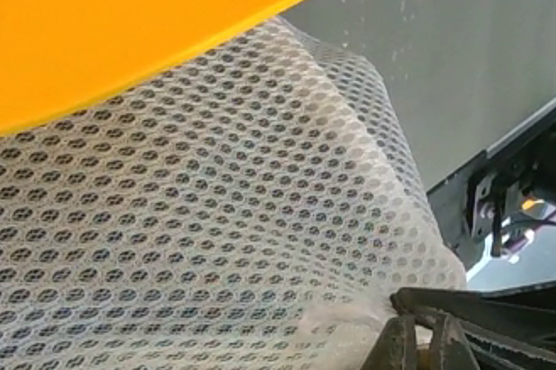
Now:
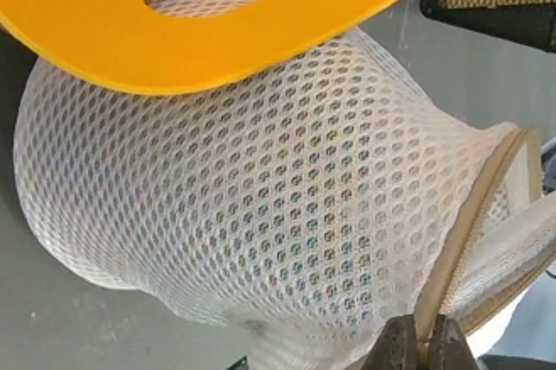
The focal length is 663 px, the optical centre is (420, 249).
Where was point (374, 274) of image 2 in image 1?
out of view
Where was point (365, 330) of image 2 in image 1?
out of view
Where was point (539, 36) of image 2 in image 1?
out of view
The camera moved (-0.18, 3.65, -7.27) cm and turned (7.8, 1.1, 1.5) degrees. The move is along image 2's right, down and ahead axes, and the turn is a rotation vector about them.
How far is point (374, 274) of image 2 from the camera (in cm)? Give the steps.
In image 1: out of view, so can't triangulate
Depth by eye ~ 17.7 cm
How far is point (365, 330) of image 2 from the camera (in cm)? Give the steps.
In image 1: out of view, so can't triangulate
Depth by eye ~ 17.8 cm
